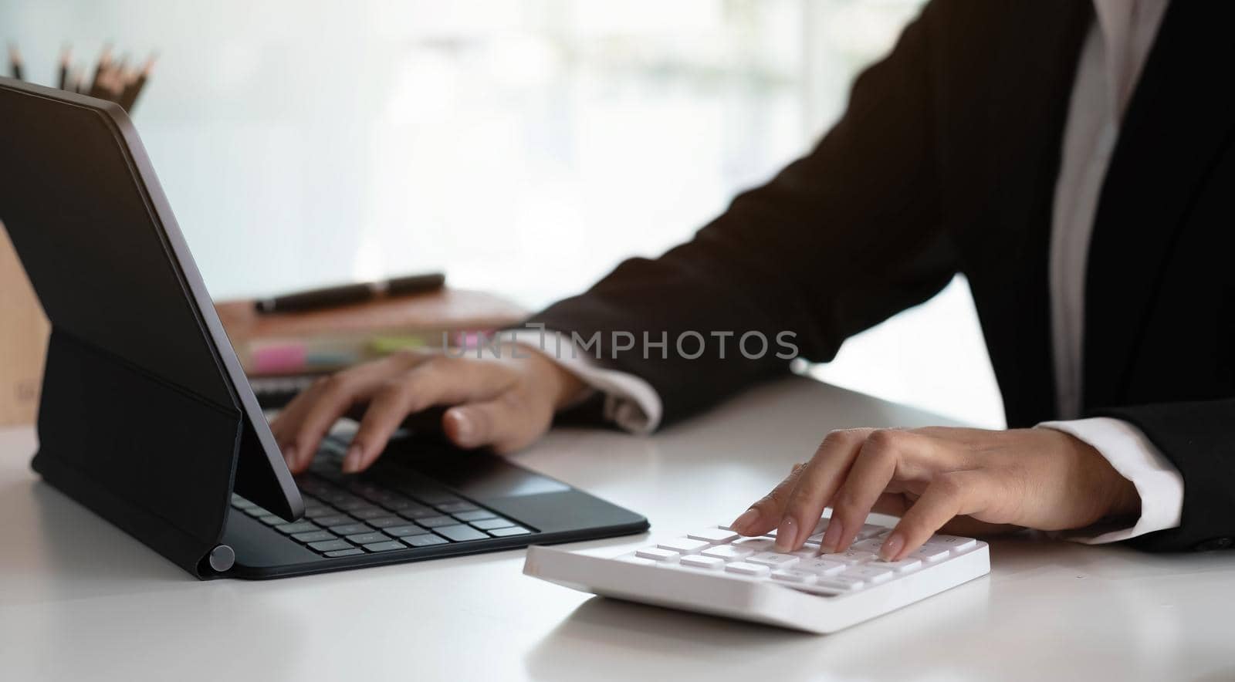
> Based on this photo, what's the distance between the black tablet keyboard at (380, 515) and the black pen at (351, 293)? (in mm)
551 millimetres.
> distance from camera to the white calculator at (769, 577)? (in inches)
29.0 inches.
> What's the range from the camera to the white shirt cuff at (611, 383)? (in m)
1.086 metres.
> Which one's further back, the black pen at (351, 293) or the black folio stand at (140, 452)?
The black pen.
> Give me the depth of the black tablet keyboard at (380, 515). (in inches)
34.6 inches.
